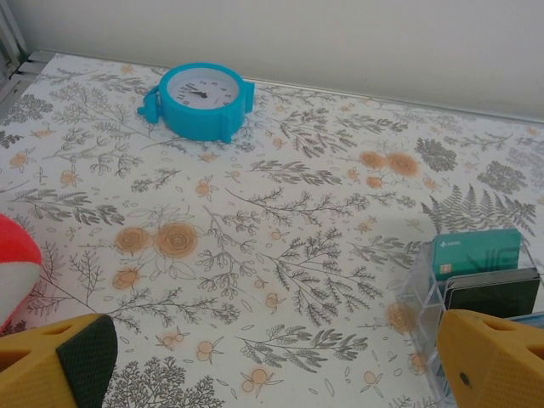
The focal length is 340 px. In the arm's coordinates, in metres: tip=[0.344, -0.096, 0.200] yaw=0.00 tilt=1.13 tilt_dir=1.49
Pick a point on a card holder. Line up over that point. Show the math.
Card holder: pixel (420, 297)
Spot straight below the gripper: below the picture
Error right in the picture ~ 0.150 m
Error up in the picture ~ 0.083 m
Picture right, in the arm's axes = (cos(yaw), sin(yaw)) = (cos(0.00), sin(0.00)) = (1.000, 0.000)
Picture up, in the arm's axes = (-sin(yaw), cos(yaw)) = (0.000, 1.000)
Move = error right * picture right + error up * picture up = 0.150 * (1.000, 0.000) + 0.083 * (0.000, 1.000) = (0.150, 0.083) m
New position = tip + move = (0.344, -0.096) + (0.150, 0.083) = (0.494, -0.013) m
Distance to move = sqrt(0.150**2 + 0.083**2) = 0.171 m
Already lined up (within 0.02 m)? 0.171 >= 0.02, so no
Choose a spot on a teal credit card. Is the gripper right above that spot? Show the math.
Teal credit card: pixel (478, 251)
Spot straight below the gripper: below the picture
Error right in the picture ~ 0.197 m
Error up in the picture ~ 0.113 m
Picture right, in the arm's axes = (cos(yaw), sin(yaw)) = (cos(0.00), sin(0.00)) = (1.000, 0.000)
Picture up, in the arm's axes = (-sin(yaw), cos(yaw)) = (0.000, 1.000)
Move = error right * picture right + error up * picture up = 0.197 * (1.000, 0.000) + 0.113 * (0.000, 1.000) = (0.197, 0.113) m
New position = tip + move = (0.344, -0.096) + (0.197, 0.113) = (0.541, 0.017) m
Distance to move = sqrt(0.197**2 + 0.113**2) = 0.227 m
Lined up (within 0.02 m)? 0.227 >= 0.02, so no
